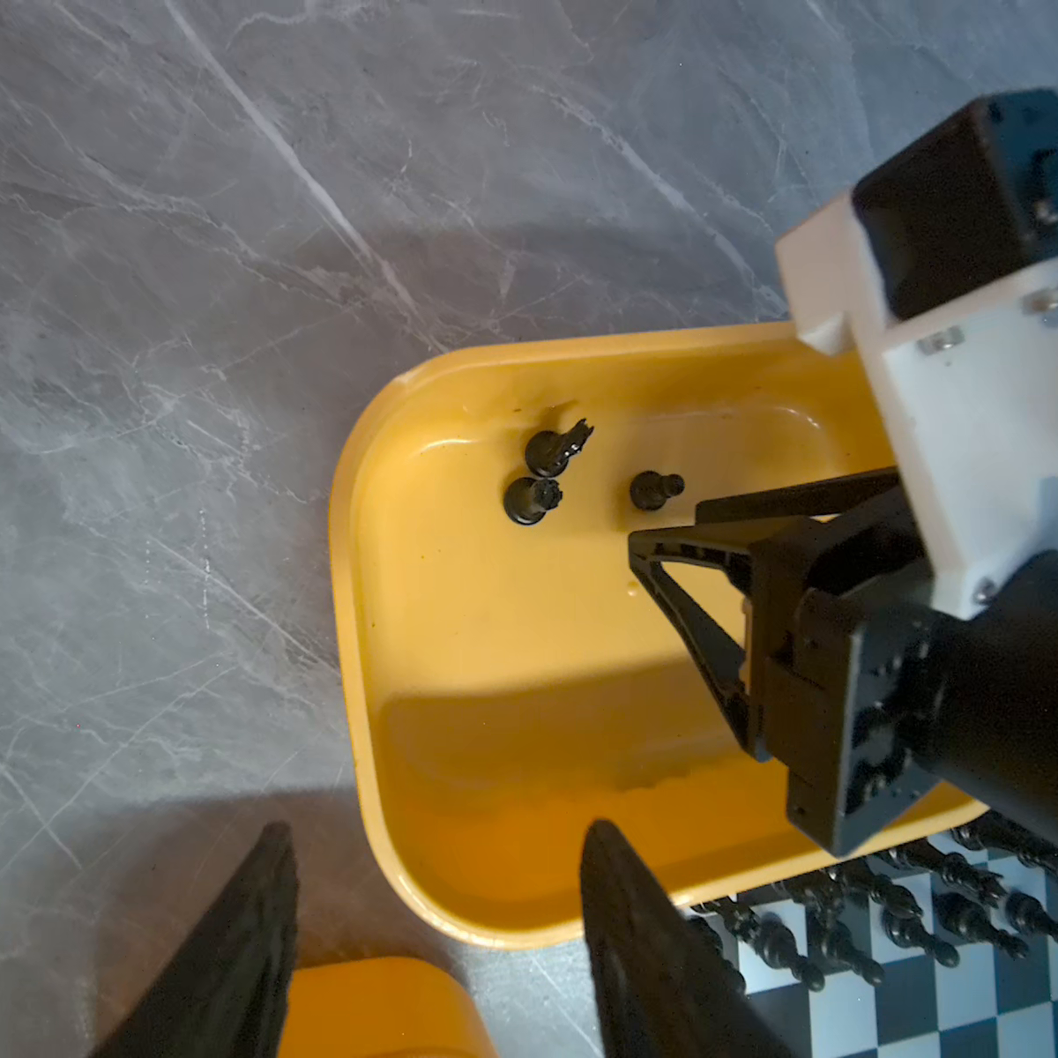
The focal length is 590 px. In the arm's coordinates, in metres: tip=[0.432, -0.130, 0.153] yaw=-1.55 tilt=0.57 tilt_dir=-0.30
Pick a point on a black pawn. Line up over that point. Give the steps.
Black pawn: pixel (906, 931)
Spot straight below the gripper: (386, 732)
Gap right in the image: about 0.220 m
Gap up in the image: about -0.098 m
Image right, in the arm's axes = (cos(yaw), sin(yaw)) = (cos(-1.55), sin(-1.55)) = (0.021, -1.000)
Image up, in the arm's axes = (-sin(yaw), cos(yaw)) = (1.000, 0.021)
Move = gap right * image right + gap up * image up = 0.220 * (0.021, -1.000) + (-0.098) * (1.000, 0.021) = (-0.093, -0.222) m
New position = tip + move = (0.432, -0.130) + (-0.093, -0.222) = (0.339, -0.352) m
Distance to move = sqrt((-0.093)^2 + (-0.222)^2) = 0.241 m
Lined up before moving (within 0.02 m)? 0.241 >= 0.02, so no
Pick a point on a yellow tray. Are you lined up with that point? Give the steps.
Yellow tray: pixel (530, 711)
Spot straight below the gripper: (386, 732)
Gap right in the image: about 0.065 m
Gap up in the image: about -0.011 m (measured parallel to the ground, though from here the point appears above the landing spot)
Image right, in the arm's axes = (cos(yaw), sin(yaw)) = (cos(-1.55), sin(-1.55)) = (0.021, -1.000)
Image up, in the arm's axes = (-sin(yaw), cos(yaw)) = (1.000, 0.021)
Move = gap right * image right + gap up * image up = 0.065 * (0.021, -1.000) + (-0.011) * (1.000, 0.021) = (-0.010, -0.065) m
New position = tip + move = (0.432, -0.130) + (-0.010, -0.065) = (0.422, -0.195) m
Distance to move = sqrt((-0.010)^2 + (-0.065)^2) = 0.066 m
Lined up (within 0.02 m)? 0.066 >= 0.02, so no
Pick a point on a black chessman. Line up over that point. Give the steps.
Black chessman: pixel (965, 920)
Spot straight below the gripper: (386, 732)
Gap right in the image: about 0.254 m
Gap up in the image: about -0.098 m
Image right, in the arm's axes = (cos(yaw), sin(yaw)) = (cos(-1.55), sin(-1.55)) = (0.021, -1.000)
Image up, in the arm's axes = (-sin(yaw), cos(yaw)) = (1.000, 0.021)
Move = gap right * image right + gap up * image up = 0.254 * (0.021, -1.000) + (-0.098) * (1.000, 0.021) = (-0.093, -0.256) m
New position = tip + move = (0.432, -0.130) + (-0.093, -0.256) = (0.339, -0.386) m
Distance to move = sqrt((-0.093)^2 + (-0.256)^2) = 0.272 m
Lined up before moving (within 0.02 m)? 0.272 >= 0.02, so no
